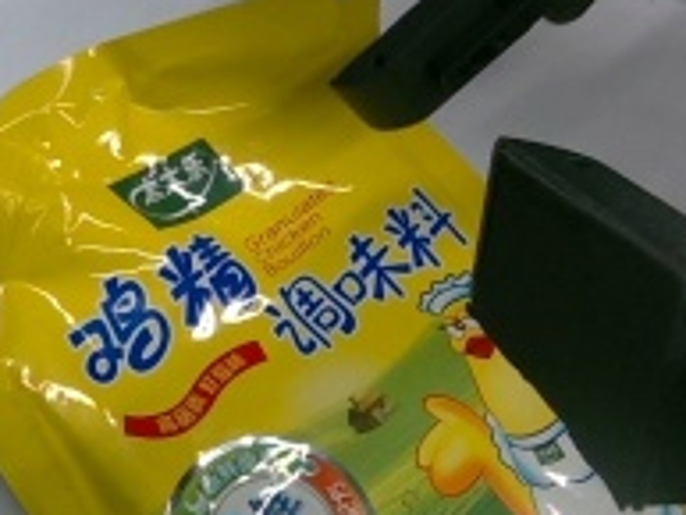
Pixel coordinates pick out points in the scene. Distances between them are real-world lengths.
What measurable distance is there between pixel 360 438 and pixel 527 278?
0.079 meters

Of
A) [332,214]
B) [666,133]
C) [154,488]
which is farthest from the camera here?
[666,133]

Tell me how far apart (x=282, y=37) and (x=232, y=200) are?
0.046 metres

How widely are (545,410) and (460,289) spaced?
0.034 meters

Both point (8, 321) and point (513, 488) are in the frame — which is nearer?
point (8, 321)

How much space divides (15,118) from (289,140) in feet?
0.240

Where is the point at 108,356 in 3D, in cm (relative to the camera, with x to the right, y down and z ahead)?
(-5.0, 2.1, 16.0)

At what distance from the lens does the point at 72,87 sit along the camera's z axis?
0.187 m

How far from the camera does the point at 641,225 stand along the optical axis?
8.9 cm

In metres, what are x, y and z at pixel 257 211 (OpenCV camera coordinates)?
(-0.022, -0.012, 0.196)

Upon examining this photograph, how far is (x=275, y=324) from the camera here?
18.0 centimetres

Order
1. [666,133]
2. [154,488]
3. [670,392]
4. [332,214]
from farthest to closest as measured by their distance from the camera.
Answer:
[666,133]
[332,214]
[154,488]
[670,392]

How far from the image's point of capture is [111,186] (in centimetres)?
18.0

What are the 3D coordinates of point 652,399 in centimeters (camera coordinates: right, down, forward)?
(3.0, 1.4, 8.6)

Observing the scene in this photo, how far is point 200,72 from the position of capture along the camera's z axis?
0.202 meters

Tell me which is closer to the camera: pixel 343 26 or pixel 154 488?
pixel 154 488

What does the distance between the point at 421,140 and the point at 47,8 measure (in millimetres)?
115

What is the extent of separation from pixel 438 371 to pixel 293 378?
3.5 centimetres

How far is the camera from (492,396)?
18.7cm

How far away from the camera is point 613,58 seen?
308 mm

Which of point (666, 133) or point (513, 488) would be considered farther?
point (666, 133)

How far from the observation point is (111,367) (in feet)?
0.521

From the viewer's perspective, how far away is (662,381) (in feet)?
0.278
